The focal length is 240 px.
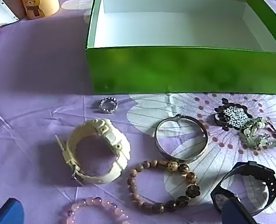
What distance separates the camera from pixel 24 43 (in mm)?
366

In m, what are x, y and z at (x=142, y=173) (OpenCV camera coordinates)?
(0.005, 0.061, 0.235)

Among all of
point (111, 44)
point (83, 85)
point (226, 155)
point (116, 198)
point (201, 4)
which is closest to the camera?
point (116, 198)

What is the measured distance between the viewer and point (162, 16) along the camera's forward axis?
1.335ft

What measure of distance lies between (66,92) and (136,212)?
173 millimetres

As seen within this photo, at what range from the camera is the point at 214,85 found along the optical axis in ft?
0.947

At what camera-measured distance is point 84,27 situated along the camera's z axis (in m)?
0.389

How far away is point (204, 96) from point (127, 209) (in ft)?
0.551

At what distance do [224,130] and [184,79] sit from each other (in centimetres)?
7.6

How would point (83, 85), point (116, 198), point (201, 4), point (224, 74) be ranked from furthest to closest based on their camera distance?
point (201, 4) → point (83, 85) → point (224, 74) → point (116, 198)

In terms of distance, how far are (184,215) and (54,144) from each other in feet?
0.512

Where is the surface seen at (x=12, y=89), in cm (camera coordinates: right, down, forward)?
(-17.4, -3.5, 30.3)

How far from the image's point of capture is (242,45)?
0.363 meters

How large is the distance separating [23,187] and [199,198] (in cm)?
18.0

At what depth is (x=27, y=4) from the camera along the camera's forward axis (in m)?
0.393

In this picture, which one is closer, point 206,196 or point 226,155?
point 206,196

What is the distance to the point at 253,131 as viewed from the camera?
10.41 inches

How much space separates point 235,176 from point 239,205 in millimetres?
153

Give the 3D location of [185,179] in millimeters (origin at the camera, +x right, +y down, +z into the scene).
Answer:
(48, 67, 232)

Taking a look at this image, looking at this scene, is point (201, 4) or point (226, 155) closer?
point (226, 155)

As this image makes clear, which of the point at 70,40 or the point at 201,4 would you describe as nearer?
the point at 70,40

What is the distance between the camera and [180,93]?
0.983 feet

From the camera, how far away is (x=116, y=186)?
227mm
